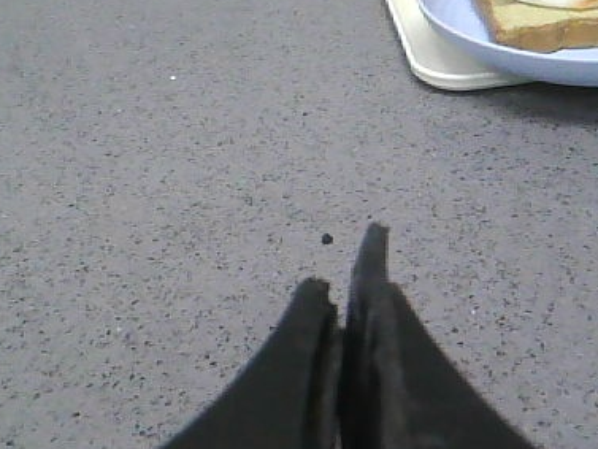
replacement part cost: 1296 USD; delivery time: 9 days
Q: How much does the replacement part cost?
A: 1296 USD
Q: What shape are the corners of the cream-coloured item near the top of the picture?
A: The corner you can see is rounded.
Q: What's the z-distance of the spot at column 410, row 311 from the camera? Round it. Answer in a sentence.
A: Seen from the camera, the spot at column 410, row 311 lies at a depth of 11 centimetres.
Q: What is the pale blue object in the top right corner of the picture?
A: It looks like a plate.
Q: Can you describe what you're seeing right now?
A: I see a speckled grey surface with my dark gripper at the bottom, and at the top right a pale blue plate holding a piece of bread, partly over a cream-coloured board or tray.
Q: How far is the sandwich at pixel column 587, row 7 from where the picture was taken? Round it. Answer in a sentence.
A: Looking through the camera, the sandwich at pixel column 587, row 7 is about 45 centimetres away.
